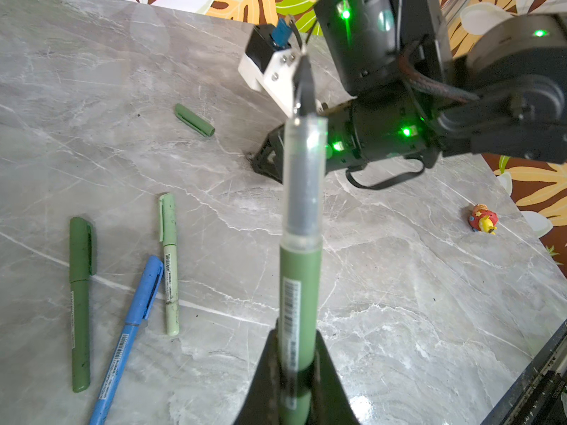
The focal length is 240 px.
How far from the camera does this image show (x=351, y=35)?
0.150 meters

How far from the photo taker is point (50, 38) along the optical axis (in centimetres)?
31.7

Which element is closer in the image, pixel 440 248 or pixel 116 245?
pixel 116 245

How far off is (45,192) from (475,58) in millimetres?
379

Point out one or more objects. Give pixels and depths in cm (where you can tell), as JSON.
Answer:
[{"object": "dark green pen", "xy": [300, 258]}, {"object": "table", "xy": [231, 276], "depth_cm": 26.8}]

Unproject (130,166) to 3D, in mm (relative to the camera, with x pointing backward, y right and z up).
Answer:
(-283, -175, 49)

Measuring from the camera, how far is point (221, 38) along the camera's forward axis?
1.419ft

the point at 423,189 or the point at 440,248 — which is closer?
the point at 440,248

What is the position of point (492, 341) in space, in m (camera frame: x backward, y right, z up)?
(-0.351, 0.317, -0.183)

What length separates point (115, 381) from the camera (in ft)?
0.654

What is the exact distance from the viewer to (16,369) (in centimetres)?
19.1

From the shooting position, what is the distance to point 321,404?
0.063 m

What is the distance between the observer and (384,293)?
1.062ft

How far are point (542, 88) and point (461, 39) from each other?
2.384 feet

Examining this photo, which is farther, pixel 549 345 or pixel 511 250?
pixel 511 250

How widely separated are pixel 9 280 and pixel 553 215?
91.4 cm

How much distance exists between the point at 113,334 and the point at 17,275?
92 mm

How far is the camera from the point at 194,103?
1.148ft
